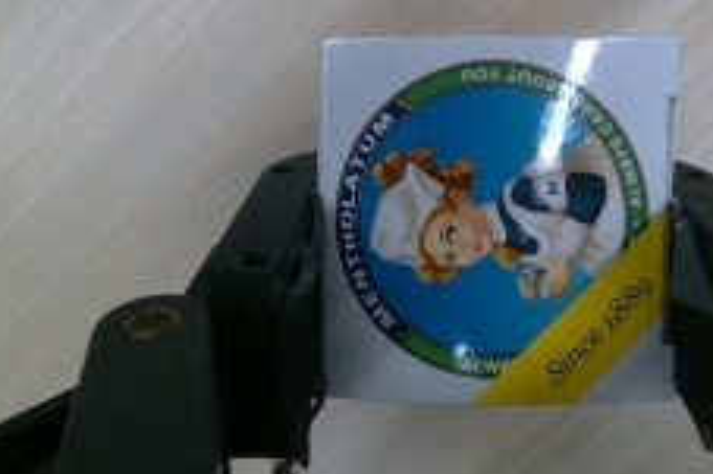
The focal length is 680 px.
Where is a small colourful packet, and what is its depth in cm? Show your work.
Location: (494, 145)
Endpoints: (499, 39), (499, 403)
Apparent size = 403 - 39 = 364 px
Physical size ≈ 4.7 cm
Distance from the camera = focal length × physical size / apparent size = 680 × 4.7 / 364 = 8.8 cm
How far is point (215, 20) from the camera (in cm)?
16.9
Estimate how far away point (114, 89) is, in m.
0.171
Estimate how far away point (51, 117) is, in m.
0.172
